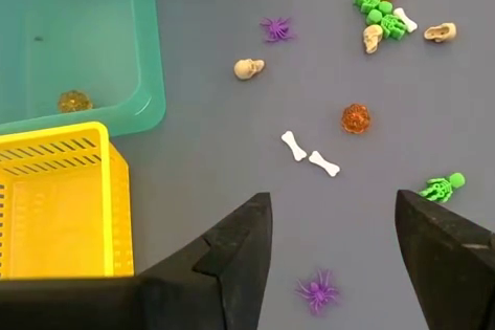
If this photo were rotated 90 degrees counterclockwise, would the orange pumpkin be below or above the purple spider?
below
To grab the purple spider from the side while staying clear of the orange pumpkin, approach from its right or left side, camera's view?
right
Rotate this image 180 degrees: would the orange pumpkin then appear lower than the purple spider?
yes
